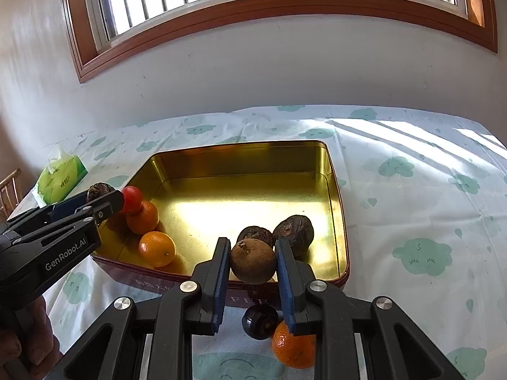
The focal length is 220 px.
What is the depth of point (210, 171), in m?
0.302
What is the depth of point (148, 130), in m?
0.515
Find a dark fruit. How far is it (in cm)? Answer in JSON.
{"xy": [260, 320], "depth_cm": 13.5}
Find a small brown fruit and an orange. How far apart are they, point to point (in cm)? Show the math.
Small brown fruit: pixel (252, 258), depth: about 10.2 cm
Orange: pixel (156, 247), depth: about 18.8 cm
Offset across the image: about 9.2 cm
Depth offset = 18.8 - 10.2 = 8.6 cm
Straight-line distance = sqrt(offset across the image^2 + depth offset^2) = sqrt(9.2^2 + 8.6^2) = 12.6 cm
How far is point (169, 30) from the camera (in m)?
0.493
